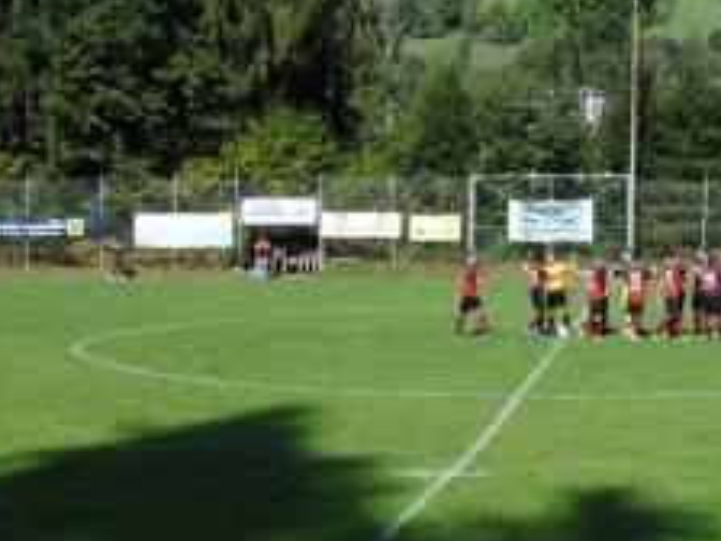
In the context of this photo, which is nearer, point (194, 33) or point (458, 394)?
point (458, 394)

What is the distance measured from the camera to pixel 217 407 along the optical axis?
20.6 m

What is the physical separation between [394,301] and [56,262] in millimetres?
18741

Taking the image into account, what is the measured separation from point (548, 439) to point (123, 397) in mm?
6401

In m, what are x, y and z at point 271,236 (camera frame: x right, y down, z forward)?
(-2.70, -1.05, 55.84)

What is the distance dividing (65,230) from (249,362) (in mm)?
31214

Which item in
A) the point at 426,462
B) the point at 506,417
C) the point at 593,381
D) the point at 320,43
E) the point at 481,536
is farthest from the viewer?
the point at 320,43

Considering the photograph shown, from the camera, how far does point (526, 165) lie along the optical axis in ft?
209

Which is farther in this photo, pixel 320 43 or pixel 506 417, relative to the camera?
pixel 320 43

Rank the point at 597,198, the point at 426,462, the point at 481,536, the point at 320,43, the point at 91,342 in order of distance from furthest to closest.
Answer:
the point at 320,43
the point at 597,198
the point at 91,342
the point at 426,462
the point at 481,536

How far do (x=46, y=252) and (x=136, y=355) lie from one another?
99.3 feet

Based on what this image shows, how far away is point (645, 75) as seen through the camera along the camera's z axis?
249 ft

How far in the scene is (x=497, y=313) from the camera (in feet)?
117

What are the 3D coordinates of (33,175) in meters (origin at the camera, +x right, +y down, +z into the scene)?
(-11.57, -3.39, 65.37)

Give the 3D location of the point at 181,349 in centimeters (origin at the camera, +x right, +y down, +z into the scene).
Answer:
(-272, 121, 2786)

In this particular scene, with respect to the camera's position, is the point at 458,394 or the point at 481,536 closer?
the point at 481,536

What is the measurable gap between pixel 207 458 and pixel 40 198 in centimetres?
4086

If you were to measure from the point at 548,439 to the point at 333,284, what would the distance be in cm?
3111

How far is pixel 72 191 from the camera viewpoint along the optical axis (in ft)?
185

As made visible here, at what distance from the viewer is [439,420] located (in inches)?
741

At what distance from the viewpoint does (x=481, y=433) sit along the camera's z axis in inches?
699

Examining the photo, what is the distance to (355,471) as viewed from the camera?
15.6m

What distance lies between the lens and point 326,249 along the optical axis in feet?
181
